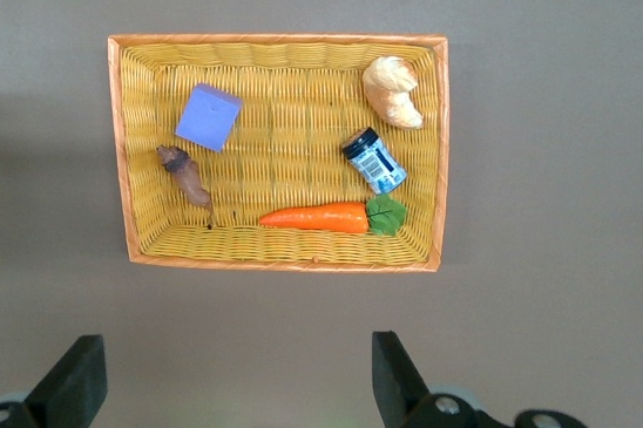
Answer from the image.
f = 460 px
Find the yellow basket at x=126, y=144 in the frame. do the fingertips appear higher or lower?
The fingertips are lower in the frame.
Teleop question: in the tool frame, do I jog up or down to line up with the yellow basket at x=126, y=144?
Move up.
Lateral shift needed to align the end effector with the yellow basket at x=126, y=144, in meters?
Something like 0.159 meters to the left.
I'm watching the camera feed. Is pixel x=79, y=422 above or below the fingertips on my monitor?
Pixel x=79, y=422 appears below the fingertips in the picture.
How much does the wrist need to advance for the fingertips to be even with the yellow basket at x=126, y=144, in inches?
15.5 inches ahead.
